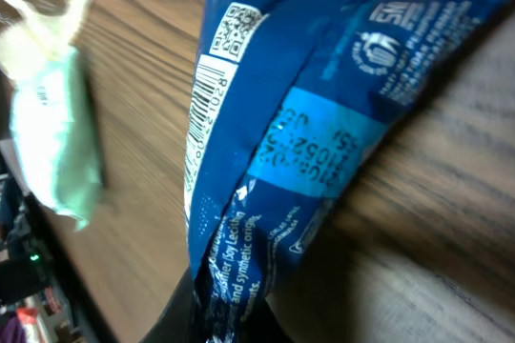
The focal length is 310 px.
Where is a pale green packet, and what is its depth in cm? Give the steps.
Pixel: (51, 118)
Opposite edges: (40, 72), (72, 216)
Span in the image = √((72 − 40)² + (216 − 72)²) = 148 px
Physical span ≈ 10.5 cm
Depth = focal length × physical span / span in the image = 310 × 10.5 / 148 = 22.0 cm
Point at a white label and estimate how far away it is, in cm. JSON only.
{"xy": [242, 18], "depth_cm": 6.7}
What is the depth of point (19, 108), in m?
0.220
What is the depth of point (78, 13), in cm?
19.6
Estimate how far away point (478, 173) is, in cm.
6.9
